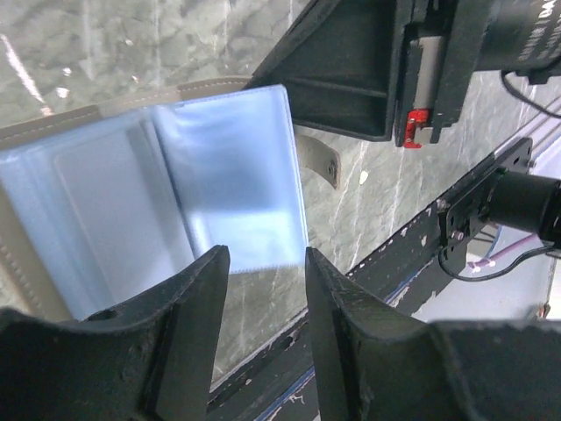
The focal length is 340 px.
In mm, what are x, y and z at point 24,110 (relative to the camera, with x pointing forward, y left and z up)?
(135, 102, 41)

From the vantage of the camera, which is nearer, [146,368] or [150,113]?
[146,368]

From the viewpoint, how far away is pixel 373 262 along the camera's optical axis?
30.8cm

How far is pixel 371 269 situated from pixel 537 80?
20.0 centimetres

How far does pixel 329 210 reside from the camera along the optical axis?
256 mm

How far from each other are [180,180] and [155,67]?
54 millimetres

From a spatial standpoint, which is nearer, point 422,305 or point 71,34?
point 71,34

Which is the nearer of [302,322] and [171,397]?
[171,397]

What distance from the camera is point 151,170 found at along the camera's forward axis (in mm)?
155

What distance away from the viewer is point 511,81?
381 mm

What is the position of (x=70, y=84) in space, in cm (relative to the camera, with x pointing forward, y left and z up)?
(14.2, 8.8, 5.4)

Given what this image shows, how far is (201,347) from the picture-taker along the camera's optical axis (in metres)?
0.098

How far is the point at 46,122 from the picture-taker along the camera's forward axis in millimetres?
141

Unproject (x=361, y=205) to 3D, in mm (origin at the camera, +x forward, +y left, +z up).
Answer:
(278, -66, 6)

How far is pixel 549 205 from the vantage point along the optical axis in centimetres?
34.1

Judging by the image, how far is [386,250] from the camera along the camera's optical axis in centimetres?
31.5

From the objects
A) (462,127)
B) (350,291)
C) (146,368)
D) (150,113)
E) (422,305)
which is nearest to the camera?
(146,368)

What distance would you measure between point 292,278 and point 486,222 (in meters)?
0.283

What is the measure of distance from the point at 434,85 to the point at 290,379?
245 mm

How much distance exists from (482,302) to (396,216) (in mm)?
305

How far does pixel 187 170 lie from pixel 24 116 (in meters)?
0.067

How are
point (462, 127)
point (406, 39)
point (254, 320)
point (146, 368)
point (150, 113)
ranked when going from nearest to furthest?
point (146, 368), point (406, 39), point (150, 113), point (254, 320), point (462, 127)

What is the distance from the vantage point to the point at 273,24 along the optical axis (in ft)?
0.623
